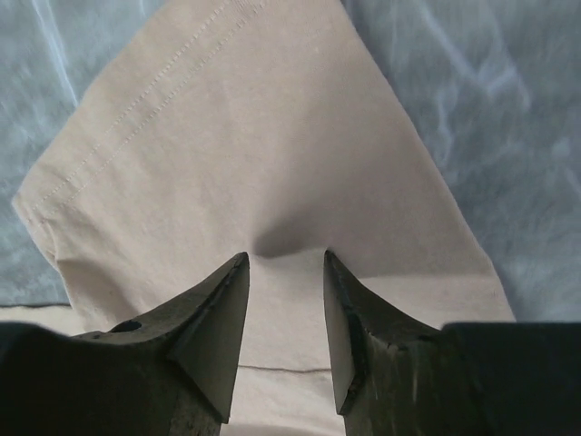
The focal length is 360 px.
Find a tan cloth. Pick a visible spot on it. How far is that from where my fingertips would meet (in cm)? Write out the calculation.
Where the fingertips would meet: at (284, 260), depth ≈ 14.9 cm
Tan cloth: at (245, 127), depth ≈ 12.8 cm
Forward = object depth - fingertip depth = 12.8 - 14.9 = -2.1 cm
Right of the fingertips ≈ -1.3 cm
Down from the fingertips ≈ -5.0 cm
Total distance = √(forward² + right² + down²) = √((-2.1)² + (-1.3)² + (-5.0)²) = 5.6 cm
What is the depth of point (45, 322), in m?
0.23
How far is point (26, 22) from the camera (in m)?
0.13
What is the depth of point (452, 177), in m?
0.12
